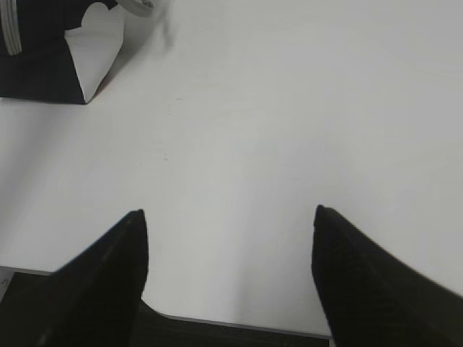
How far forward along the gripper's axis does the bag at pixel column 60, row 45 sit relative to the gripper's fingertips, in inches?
13.6 in
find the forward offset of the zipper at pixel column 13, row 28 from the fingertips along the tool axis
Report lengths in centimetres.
29.3 cm
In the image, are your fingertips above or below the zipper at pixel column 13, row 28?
Below
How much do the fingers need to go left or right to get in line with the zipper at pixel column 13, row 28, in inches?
Left by 8.5 in
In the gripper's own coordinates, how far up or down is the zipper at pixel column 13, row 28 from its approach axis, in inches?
Up by 1.8 in
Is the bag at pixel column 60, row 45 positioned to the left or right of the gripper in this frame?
Left
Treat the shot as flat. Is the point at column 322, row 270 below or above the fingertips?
Below
